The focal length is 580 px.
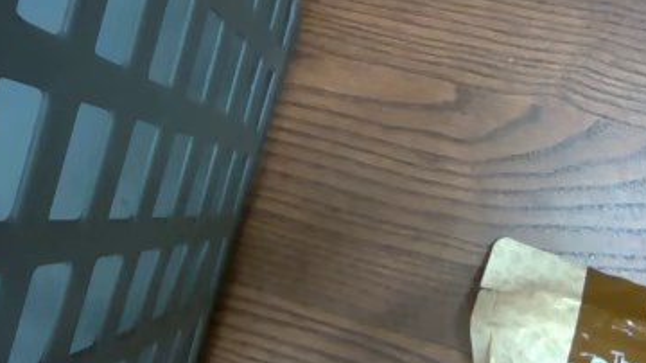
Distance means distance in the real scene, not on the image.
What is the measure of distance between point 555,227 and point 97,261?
0.196 metres

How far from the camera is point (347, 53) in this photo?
295 mm

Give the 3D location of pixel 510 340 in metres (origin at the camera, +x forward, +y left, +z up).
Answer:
(0.240, -0.081, -0.068)

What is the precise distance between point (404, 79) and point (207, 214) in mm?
116

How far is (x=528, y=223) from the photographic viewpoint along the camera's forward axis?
26.6 centimetres

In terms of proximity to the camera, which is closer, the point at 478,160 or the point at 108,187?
the point at 108,187

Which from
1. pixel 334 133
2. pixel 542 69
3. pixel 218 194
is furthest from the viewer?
pixel 334 133

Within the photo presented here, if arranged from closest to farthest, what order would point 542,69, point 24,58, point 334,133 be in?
point 24,58 → point 542,69 → point 334,133

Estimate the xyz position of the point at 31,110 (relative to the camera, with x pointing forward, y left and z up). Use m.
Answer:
(0.122, 0.057, 0.014)

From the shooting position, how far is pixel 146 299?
20.7 cm

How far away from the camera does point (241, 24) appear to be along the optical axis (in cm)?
21.7

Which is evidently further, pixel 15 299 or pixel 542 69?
pixel 542 69

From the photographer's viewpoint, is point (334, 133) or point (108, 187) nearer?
point (108, 187)

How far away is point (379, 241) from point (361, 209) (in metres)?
0.018

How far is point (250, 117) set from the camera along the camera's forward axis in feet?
0.864

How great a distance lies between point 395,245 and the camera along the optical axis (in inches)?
11.07

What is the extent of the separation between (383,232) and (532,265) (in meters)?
0.072

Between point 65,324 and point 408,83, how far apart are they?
189mm

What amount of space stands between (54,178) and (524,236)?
0.204 meters

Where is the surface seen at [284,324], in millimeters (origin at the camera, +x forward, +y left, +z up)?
(292, 19, -72)

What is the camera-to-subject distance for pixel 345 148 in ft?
0.956

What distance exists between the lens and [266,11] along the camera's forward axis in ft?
0.801

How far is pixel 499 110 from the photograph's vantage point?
0.898 ft
